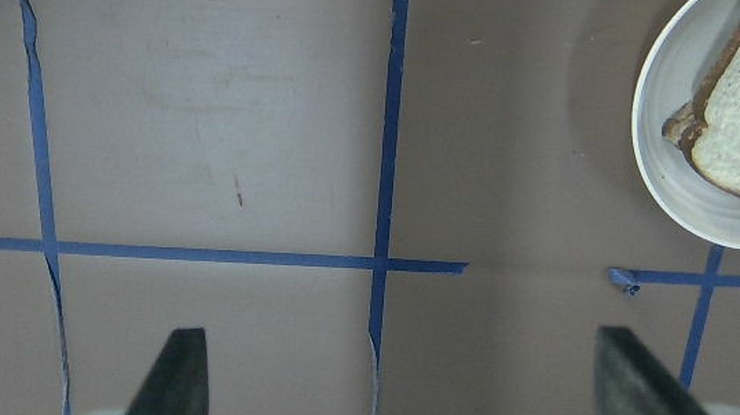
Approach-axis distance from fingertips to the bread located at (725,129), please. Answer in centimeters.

Approximately 24.2 centimeters

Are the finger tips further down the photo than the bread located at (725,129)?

Yes

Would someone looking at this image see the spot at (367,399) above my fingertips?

No

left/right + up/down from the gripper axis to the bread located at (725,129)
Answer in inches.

Right by 8.7 inches, then up by 0.8 inches

